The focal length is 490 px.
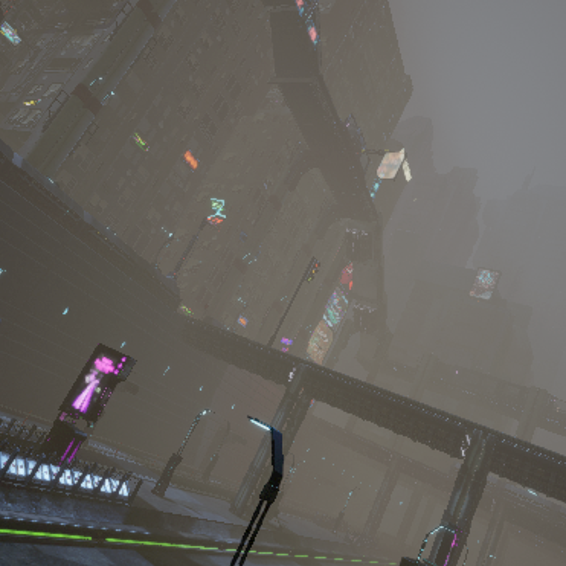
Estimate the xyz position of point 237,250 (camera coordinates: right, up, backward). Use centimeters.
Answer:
(-591, 399, -6307)

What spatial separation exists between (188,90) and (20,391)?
1318 inches

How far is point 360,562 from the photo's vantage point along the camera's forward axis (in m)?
49.2

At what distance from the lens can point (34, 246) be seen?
31369 mm

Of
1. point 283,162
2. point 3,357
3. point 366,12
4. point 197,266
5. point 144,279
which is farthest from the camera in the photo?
point 366,12

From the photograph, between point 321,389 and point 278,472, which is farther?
point 321,389

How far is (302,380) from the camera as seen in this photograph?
122 feet

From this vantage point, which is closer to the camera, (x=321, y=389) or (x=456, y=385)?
(x=321, y=389)

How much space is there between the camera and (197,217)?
63.4m

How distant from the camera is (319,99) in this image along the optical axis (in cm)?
5117

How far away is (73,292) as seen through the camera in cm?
3436

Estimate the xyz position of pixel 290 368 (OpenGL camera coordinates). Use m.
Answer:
(0.58, -6.73, -37.79)

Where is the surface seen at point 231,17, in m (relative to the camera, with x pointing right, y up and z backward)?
(-5.60, 28.40, -54.09)

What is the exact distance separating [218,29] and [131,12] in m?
15.7

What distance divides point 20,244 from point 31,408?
38.1 ft

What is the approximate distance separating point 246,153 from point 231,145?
2410mm

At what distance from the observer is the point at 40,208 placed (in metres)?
31.6

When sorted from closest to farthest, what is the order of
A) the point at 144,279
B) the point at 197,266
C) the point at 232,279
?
the point at 144,279 → the point at 232,279 → the point at 197,266

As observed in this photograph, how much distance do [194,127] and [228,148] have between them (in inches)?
762

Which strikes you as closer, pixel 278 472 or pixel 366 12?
pixel 278 472

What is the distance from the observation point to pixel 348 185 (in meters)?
62.6

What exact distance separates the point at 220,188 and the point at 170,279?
28012 millimetres

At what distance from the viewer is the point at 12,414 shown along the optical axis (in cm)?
3047
